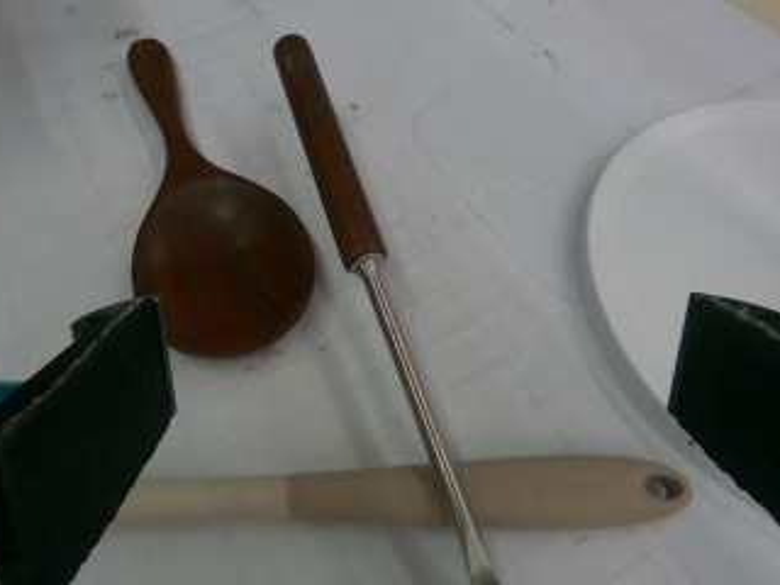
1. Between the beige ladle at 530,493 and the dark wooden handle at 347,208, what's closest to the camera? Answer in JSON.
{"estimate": "beige ladle"}
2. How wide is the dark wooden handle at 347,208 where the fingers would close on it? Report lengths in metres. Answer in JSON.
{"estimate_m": 0.016}
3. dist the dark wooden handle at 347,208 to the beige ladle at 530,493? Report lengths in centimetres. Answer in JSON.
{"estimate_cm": 11.5}
